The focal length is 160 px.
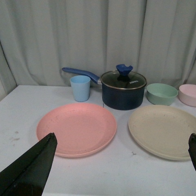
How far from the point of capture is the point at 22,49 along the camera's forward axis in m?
0.65

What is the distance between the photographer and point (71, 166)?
38.2 centimetres

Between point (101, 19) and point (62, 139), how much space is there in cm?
42.1

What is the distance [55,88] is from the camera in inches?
28.87

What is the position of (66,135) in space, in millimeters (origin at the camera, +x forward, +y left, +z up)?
(469, 90, -107)

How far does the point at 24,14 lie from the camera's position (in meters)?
0.58

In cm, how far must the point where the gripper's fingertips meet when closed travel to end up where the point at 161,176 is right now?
32.2

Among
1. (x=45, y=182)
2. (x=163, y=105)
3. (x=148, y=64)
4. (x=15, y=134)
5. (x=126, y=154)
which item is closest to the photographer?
(x=45, y=182)

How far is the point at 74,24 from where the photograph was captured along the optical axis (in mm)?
579

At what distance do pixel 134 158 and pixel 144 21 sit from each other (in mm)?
447

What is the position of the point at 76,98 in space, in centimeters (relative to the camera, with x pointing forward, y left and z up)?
(63.4, 8.4, -0.2)

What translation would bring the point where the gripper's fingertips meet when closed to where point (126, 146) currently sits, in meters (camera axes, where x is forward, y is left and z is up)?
(0.334, -0.065, -0.106)

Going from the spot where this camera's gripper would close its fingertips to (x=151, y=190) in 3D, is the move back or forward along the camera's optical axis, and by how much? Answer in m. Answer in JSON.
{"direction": "forward", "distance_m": 0.227}

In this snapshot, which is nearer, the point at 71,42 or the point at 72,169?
the point at 72,169

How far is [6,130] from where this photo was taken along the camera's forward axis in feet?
1.64

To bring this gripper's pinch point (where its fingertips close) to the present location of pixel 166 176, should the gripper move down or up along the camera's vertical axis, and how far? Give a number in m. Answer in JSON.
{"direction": "down", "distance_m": 0.153}

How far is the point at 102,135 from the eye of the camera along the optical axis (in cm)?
46.5

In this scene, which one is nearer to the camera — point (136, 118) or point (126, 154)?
point (126, 154)

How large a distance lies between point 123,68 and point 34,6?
0.36 metres

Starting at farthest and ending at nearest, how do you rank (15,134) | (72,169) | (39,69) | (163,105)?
1. (39,69)
2. (163,105)
3. (15,134)
4. (72,169)

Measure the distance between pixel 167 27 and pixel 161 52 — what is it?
0.09 m

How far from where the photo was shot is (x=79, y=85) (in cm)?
59.1

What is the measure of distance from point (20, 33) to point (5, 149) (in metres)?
0.42

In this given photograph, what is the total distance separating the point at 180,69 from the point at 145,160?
17.30 inches

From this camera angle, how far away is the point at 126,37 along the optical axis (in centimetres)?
59.3

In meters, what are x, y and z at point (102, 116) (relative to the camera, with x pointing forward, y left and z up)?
(0.528, -0.016, -0.062)

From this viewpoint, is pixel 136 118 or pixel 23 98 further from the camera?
pixel 23 98
